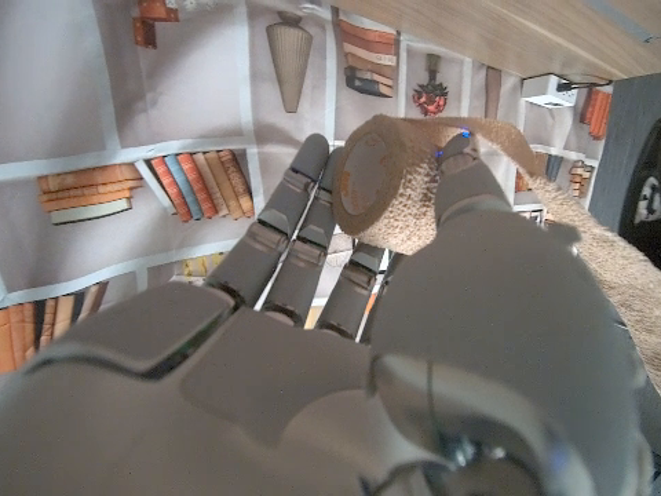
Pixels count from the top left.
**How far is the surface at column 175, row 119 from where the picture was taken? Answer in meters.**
0.490 meters.

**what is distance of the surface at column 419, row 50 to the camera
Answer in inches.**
25.0 inches.

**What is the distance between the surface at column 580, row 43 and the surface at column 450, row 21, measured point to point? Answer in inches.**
10.3 inches.

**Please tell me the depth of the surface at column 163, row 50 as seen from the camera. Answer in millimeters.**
463 millimeters.

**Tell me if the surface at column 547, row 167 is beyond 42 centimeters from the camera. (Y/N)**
Y.

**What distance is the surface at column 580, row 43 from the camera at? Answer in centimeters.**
55.7 centimeters.

